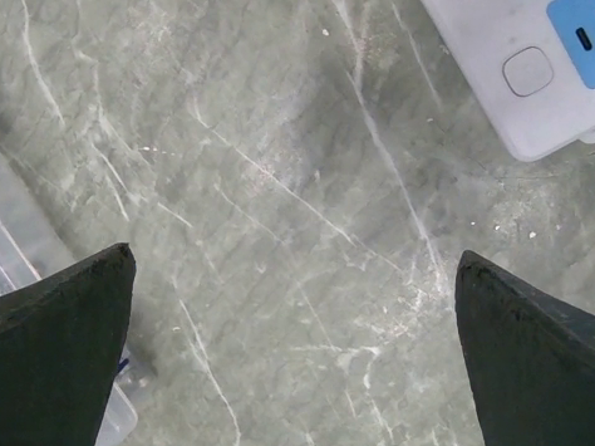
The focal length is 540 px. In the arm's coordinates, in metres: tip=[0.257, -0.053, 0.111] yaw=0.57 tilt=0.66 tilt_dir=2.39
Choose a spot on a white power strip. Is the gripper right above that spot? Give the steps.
White power strip: pixel (562, 93)
Where the gripper would land: (345, 179)
Offset right in the image ≈ 0.081 m
Offset up in the image ≈ 0.043 m
Image right, in the arm's axes = (cos(yaw), sin(yaw)) = (cos(0.57), sin(0.57)) = (0.842, 0.540)
Image up, in the arm's axes = (-sin(yaw), cos(yaw)) = (-0.540, 0.842)
Move = offset right × image right + offset up × image up = 0.081 × (0.842, 0.540) + 0.043 × (-0.540, 0.842) = (0.045, 0.080) m
Goal = tip + move = (0.257, -0.053) + (0.045, 0.080) = (0.302, 0.027) m
Distance to move = √(0.045² + 0.080²) = 0.092 m
Lined up (within 0.02 m)? 0.092 ≥ 0.02, so no
